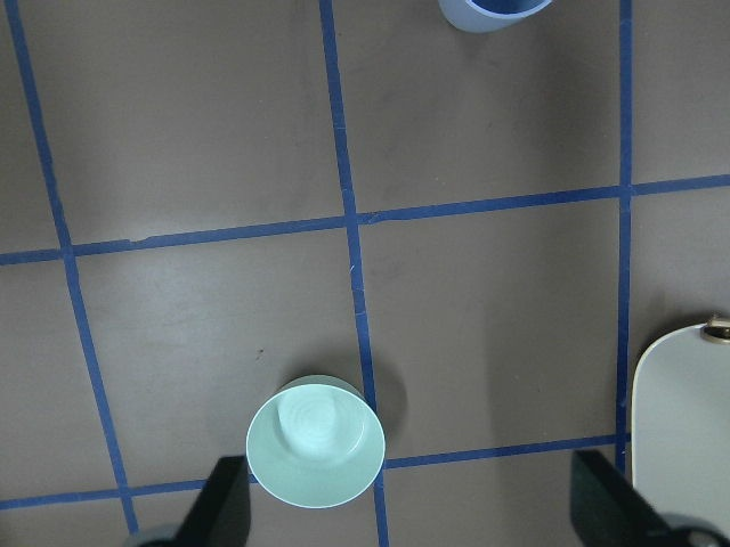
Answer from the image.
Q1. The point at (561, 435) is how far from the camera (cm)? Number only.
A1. 50.7

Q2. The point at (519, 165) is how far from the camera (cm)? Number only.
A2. 44.5

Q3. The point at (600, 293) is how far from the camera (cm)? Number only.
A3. 47.4

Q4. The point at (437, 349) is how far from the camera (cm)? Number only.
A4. 48.3

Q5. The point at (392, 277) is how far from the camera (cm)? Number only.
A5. 46.5

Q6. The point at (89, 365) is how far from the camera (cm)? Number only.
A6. 47.8

